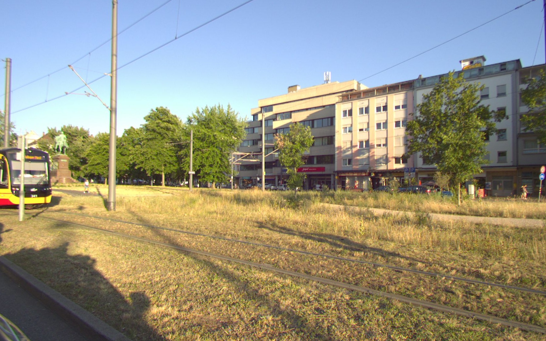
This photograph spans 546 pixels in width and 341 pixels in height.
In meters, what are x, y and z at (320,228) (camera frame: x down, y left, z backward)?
(1.94, -1.63, -11.14)

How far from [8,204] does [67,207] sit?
3703 mm

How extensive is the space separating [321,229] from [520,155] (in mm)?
44814

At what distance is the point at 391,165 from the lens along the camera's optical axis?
54.2 meters

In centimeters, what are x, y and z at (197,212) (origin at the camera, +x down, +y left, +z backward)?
(215, 404, -1728)

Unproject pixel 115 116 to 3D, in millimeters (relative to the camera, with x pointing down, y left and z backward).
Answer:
(-2744, 8278, -17160)

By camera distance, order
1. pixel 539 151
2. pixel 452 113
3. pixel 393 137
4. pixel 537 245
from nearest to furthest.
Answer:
pixel 537 245 → pixel 452 113 → pixel 539 151 → pixel 393 137

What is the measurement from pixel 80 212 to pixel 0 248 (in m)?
11.3

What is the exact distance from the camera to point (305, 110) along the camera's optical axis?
78918 mm

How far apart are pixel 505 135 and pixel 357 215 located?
4719cm

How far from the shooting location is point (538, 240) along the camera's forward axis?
7.63 meters

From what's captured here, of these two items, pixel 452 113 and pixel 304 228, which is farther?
pixel 452 113

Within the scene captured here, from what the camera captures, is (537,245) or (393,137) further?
(393,137)

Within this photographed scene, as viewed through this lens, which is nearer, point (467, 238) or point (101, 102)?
point (467, 238)

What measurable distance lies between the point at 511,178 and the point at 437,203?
34814 millimetres

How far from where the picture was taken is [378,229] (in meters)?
10.7

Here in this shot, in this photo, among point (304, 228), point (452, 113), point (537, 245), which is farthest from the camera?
point (452, 113)

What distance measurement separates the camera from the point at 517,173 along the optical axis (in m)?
42.9

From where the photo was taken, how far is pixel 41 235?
29.1ft

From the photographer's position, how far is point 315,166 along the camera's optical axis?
70.5 meters

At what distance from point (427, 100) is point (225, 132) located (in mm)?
35750

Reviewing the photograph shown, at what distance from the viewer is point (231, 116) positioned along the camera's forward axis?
6160cm

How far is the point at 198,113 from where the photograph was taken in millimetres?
63288
